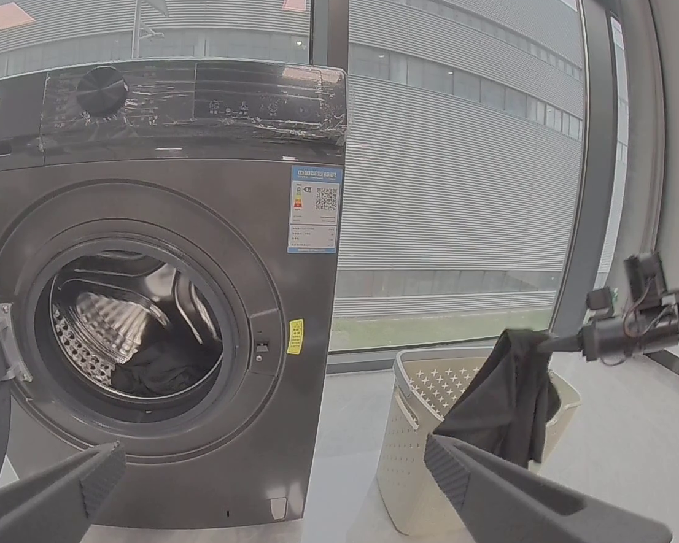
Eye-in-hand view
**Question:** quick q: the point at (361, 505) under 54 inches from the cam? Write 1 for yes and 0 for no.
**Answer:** 1

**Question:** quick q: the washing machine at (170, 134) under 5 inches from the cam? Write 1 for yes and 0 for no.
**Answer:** 0

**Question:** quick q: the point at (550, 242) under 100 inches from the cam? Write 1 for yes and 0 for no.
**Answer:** 1

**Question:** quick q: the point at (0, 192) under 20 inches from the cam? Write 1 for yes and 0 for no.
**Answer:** 1

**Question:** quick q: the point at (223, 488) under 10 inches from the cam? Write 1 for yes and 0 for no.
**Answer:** 0

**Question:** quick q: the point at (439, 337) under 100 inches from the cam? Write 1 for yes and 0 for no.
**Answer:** 1

